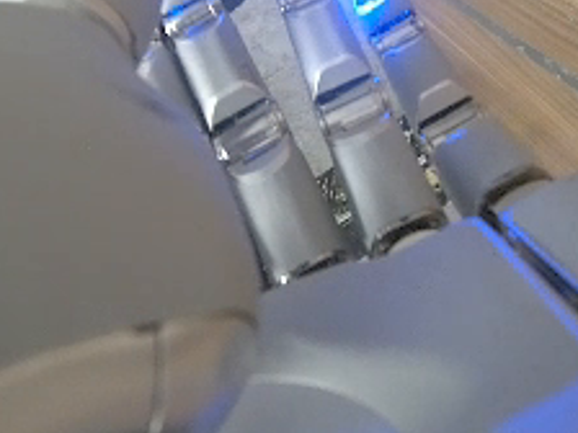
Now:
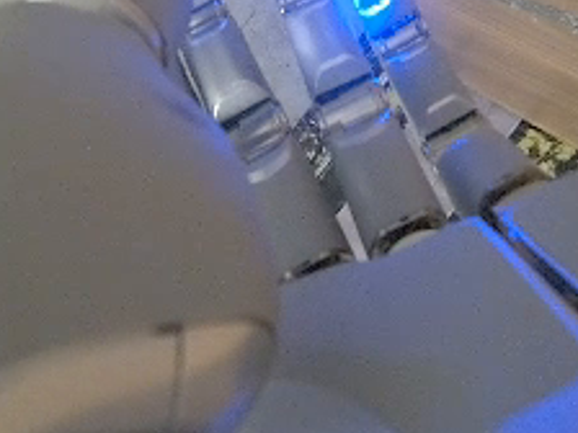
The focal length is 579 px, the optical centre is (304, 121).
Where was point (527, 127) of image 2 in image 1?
out of view
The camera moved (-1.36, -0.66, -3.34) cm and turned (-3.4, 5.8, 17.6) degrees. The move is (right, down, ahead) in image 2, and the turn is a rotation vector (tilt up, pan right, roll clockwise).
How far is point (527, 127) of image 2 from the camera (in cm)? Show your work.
Same point in image 1: out of view, so can't triangulate
Depth by eye ≈ 70.8 cm
